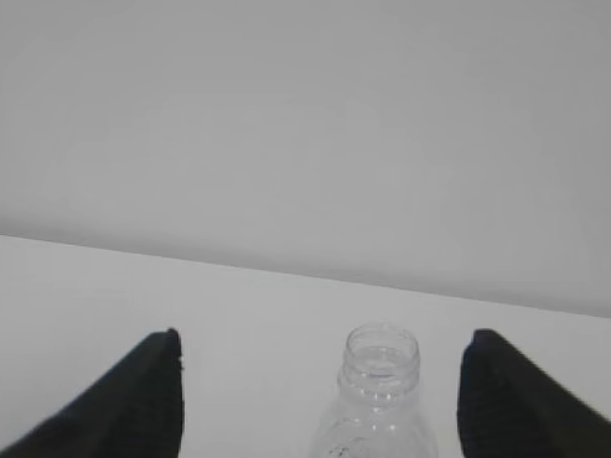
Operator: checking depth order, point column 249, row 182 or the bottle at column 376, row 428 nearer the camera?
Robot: the bottle at column 376, row 428
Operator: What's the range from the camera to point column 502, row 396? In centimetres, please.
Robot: 9.5 cm
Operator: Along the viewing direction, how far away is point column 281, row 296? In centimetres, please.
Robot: 56.5 cm
